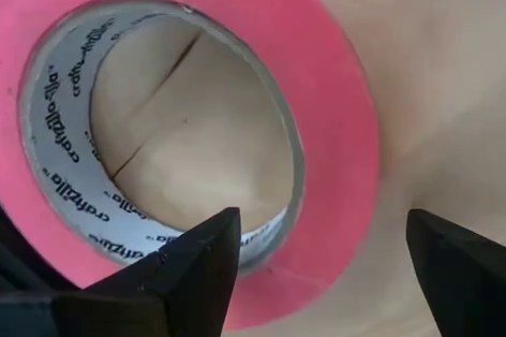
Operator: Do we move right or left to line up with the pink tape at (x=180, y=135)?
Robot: left
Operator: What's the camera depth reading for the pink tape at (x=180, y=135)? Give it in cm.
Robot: 11.9 cm
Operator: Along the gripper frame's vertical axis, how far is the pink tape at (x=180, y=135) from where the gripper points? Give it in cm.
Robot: up: 2.6 cm
